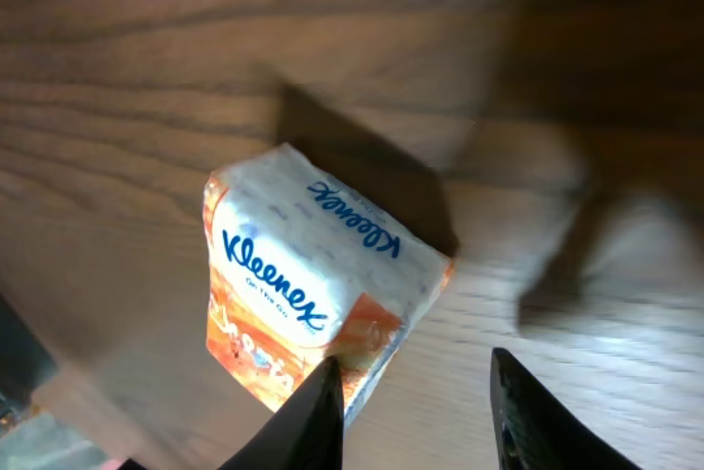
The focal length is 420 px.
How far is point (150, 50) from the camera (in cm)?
11.4
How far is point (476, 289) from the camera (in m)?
0.10
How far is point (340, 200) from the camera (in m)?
0.10
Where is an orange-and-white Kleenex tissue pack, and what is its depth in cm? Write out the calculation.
Location: (327, 280)
Opposite edges: (204, 224), (391, 355)
Size in pixels = √((391 - 204)² + (355 - 224)²) = 228 px
Physical size ≈ 5.1 cm
Depth = focal length × physical size / size in pixels = 420 × 5.1 / 228 = 9.4 cm
